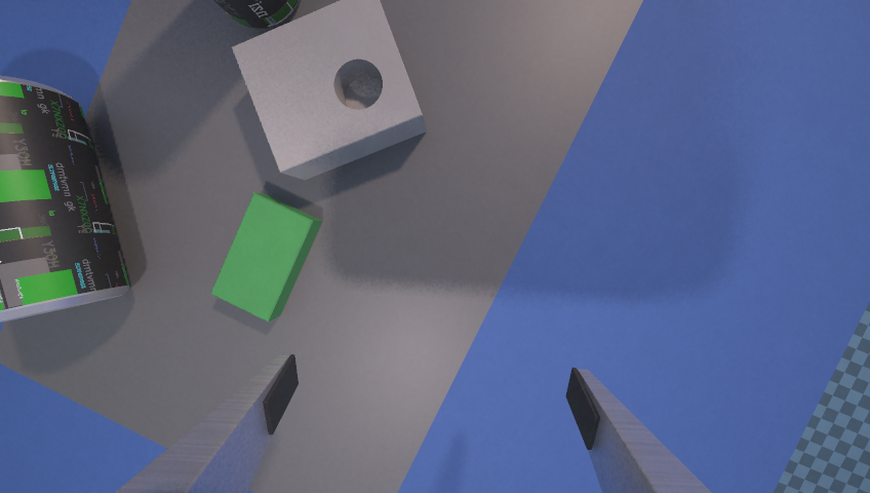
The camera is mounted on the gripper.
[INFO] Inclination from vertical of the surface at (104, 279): 2 deg
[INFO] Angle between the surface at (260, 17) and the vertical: 0 deg
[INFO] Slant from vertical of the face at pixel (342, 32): 90 deg
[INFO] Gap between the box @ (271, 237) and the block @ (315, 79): 18 mm
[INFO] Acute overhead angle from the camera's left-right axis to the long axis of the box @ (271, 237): 65 deg
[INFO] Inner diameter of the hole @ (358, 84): 26 mm
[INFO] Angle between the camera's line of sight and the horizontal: 86 deg
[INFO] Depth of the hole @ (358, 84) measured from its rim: 21 mm
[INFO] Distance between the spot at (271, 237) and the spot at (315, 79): 93 mm
